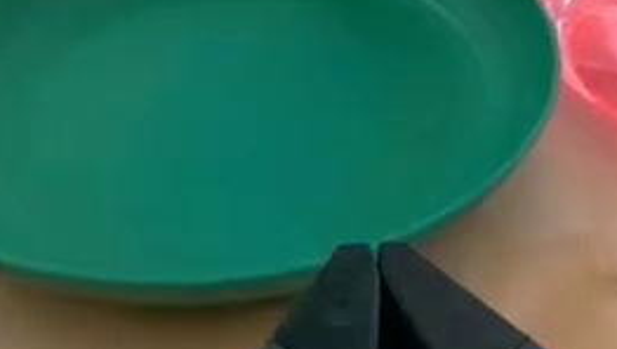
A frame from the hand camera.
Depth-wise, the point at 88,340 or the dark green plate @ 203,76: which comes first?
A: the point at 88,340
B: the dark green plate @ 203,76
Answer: A
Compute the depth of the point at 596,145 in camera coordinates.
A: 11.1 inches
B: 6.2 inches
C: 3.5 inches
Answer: A
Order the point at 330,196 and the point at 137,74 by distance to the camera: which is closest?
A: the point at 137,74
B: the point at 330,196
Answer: B
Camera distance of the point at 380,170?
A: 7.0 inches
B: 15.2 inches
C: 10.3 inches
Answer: C
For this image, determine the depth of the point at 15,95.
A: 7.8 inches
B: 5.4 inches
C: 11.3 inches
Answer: C
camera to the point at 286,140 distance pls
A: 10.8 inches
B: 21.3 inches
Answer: A
